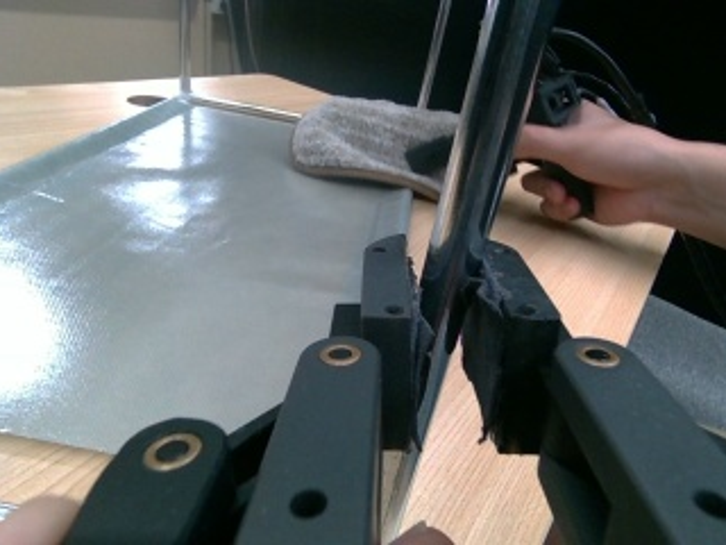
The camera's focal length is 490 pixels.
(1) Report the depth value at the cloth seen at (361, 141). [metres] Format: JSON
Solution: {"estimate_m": 0.43}
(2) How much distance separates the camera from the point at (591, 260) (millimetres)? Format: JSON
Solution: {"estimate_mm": 370}
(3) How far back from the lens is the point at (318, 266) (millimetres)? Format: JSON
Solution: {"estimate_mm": 306}
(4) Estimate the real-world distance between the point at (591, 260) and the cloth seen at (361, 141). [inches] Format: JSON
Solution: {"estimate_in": 8}
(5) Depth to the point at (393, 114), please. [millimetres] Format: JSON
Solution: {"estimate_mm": 438}
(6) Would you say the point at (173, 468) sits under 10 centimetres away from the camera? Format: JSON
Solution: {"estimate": true}
